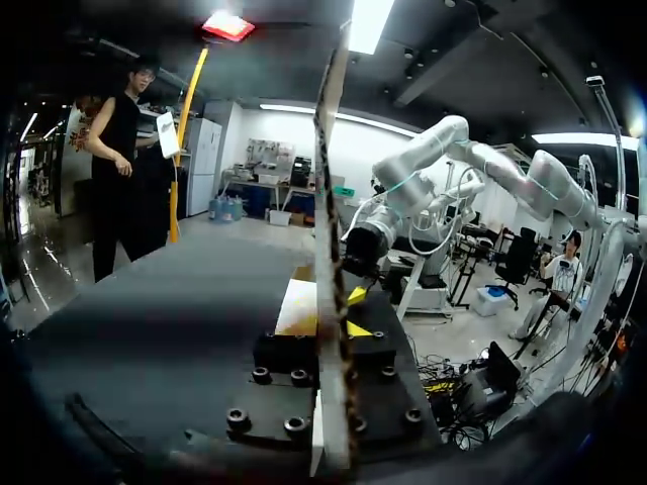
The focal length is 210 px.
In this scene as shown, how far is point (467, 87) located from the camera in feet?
7.83

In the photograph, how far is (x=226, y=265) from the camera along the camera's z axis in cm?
52.6

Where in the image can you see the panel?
[326, 182]

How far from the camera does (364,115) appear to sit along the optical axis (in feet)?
13.28

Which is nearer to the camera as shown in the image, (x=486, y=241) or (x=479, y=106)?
(x=486, y=241)

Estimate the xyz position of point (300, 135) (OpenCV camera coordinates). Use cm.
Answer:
(-56.7, -235.5, 455.4)

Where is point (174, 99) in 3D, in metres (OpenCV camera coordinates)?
(-3.020, -2.762, 2.795)

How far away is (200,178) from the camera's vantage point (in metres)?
3.54

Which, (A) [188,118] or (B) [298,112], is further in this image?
(B) [298,112]

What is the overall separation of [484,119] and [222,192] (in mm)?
6104

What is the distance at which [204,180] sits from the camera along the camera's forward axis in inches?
145.95

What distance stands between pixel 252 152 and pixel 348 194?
2494 mm

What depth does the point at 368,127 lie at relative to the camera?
14.561 feet

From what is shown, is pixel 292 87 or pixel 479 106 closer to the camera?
pixel 479 106

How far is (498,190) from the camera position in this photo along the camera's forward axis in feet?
14.24

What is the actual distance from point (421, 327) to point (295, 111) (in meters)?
4.96

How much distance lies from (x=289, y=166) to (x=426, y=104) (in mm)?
3493

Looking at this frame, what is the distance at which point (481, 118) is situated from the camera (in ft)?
10.63
